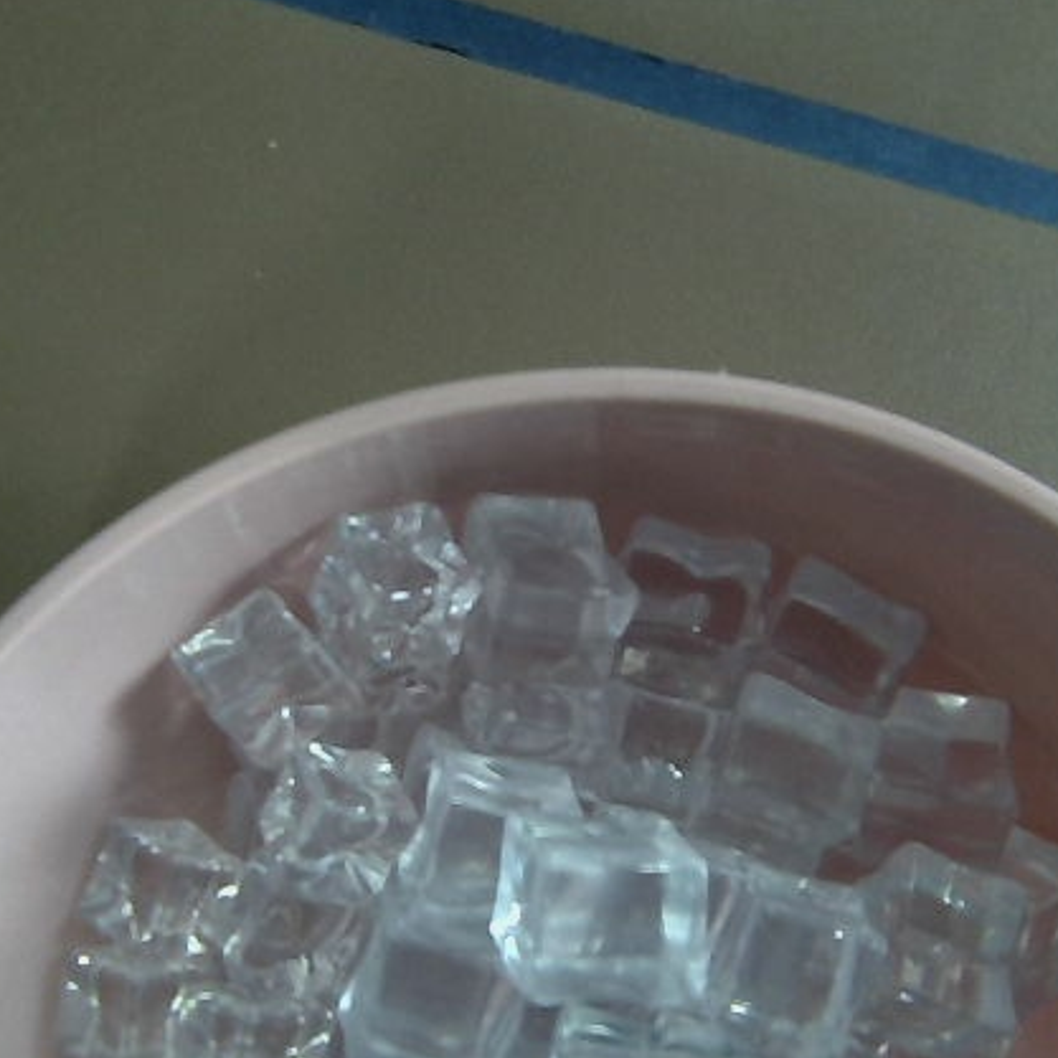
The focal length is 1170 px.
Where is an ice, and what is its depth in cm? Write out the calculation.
Position in the image: (605, 896)
Endpoints: (598, 813), (598, 998)
Apparent span = 998 - 813 = 185 px
True span: about 2.7 cm
Depth = focal length * true span / apparent span = 1170 * 2.7 / 185 = 17.1 cm
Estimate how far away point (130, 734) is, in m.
0.18
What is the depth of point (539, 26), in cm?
22.4
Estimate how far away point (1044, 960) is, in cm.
19.2
